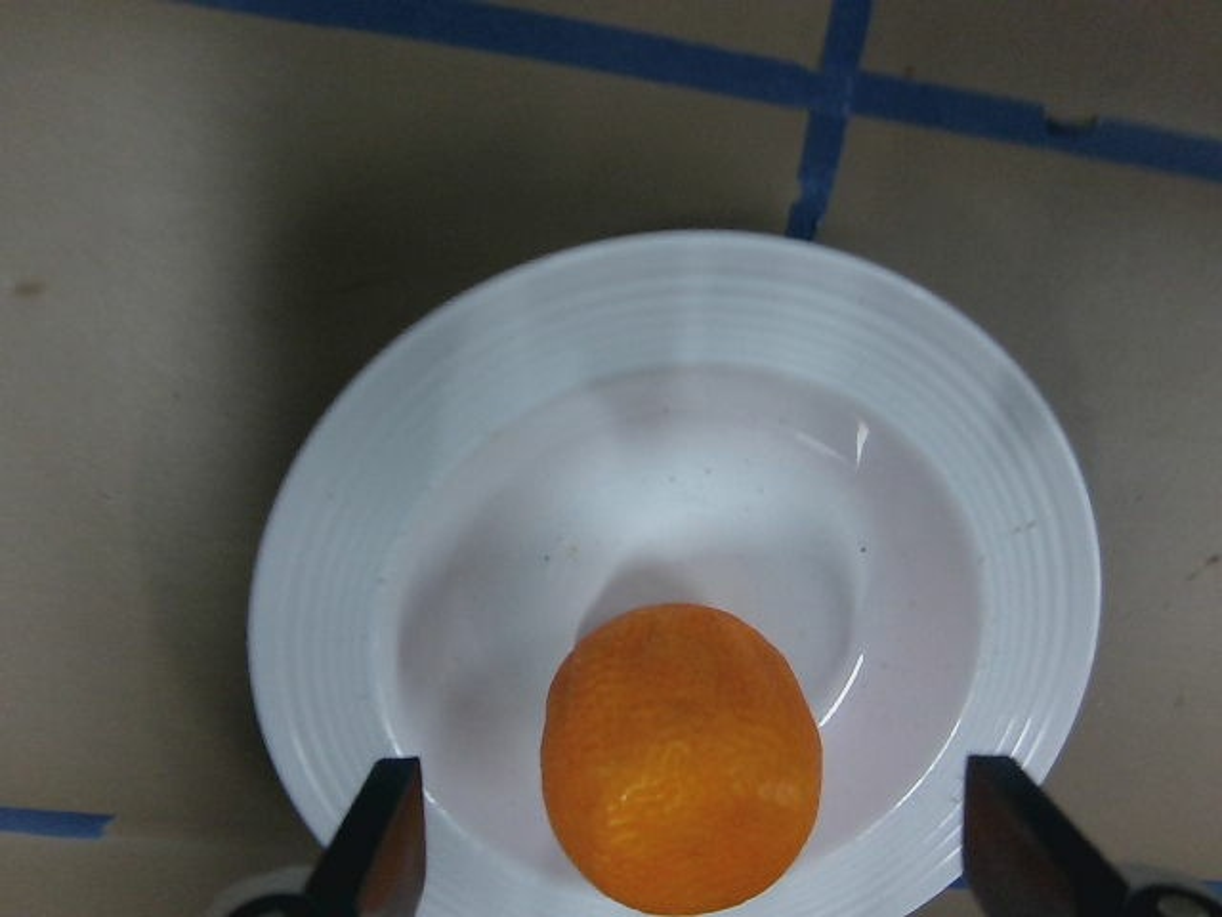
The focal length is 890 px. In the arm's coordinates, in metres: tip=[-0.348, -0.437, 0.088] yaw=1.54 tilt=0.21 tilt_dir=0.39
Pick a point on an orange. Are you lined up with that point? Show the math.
Orange: at (680, 755)
Where the gripper would land: (631, 560)
Offset right in the image ≈ 0.005 m
Offset up in the image ≈ -0.019 m
Image right, in the arm's axes = (cos(yaw), sin(yaw)) = (cos(1.54), sin(1.54)) = (0.031, 1.000)
Image up, in the arm's axes = (-sin(yaw), cos(yaw)) = (-1.000, 0.031)
Move = offset right × image right + offset up × image up = 0.005 × (0.031, 1.000) + (-0.019) × (-1.000, 0.031) = (0.019, 0.004) m
Target = tip + move = (-0.348, -0.437) + (0.019, 0.004) = (-0.329, -0.433) m
Length of the move = √(0.019² + 0.004²) = 0.019 m
Lined up (within 0.02 m)? 0.019 < 0.02, so yes
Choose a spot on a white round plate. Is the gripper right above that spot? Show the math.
White round plate: at (745, 425)
Where the gripper would land: (631, 560)
Offset right in the image ≈ 0.031 m
Offset up in the image ≈ 0.042 m
Image right, in the arm's axes = (cos(yaw), sin(yaw)) = (cos(1.54), sin(1.54)) = (0.031, 1.000)
Image up, in the arm's axes = (-sin(yaw), cos(yaw)) = (-1.000, 0.031)
Move = offset right × image right + offset up × image up = 0.031 × (0.031, 1.000) + 0.042 × (-1.000, 0.031) = (-0.041, 0.032) m
Target = tip + move = (-0.348, -0.437) + (-0.041, 0.032) = (-0.389, -0.405) m
Length of the move = √((-0.041)² + 0.032²) = 0.052 m
Lined up (within 0.02 m)? 0.052 ≥ 0.02, so no
